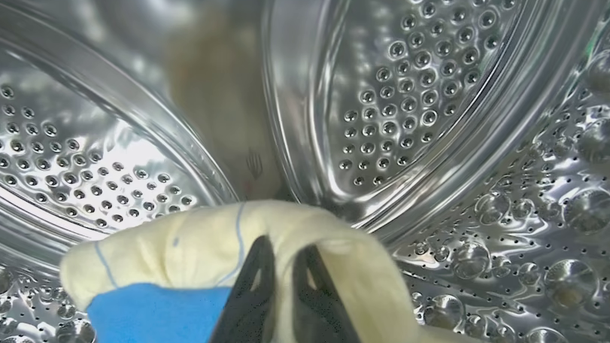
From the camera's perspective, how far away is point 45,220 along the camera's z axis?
0.30 meters

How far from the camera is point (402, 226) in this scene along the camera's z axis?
32.2 centimetres

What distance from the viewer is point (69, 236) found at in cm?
30.7

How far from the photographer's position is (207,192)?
1.054 ft

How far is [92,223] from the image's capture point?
0.32 m

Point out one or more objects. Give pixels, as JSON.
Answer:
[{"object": "drum", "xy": [28, 132]}]
